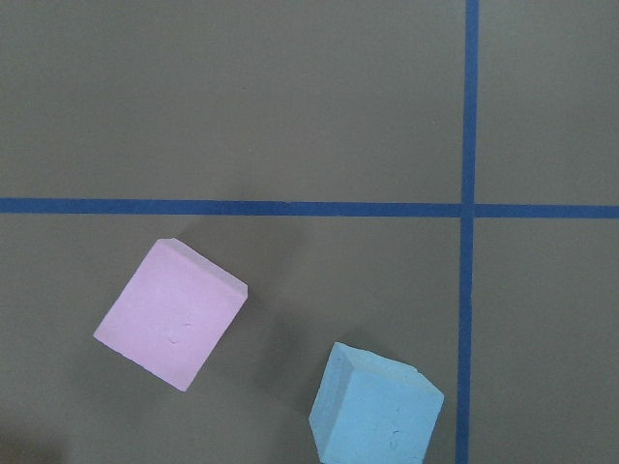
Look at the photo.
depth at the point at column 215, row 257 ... 11.9 in.
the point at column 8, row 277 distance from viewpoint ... 11.3 in.
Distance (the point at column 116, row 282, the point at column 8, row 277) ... 2.6 in.
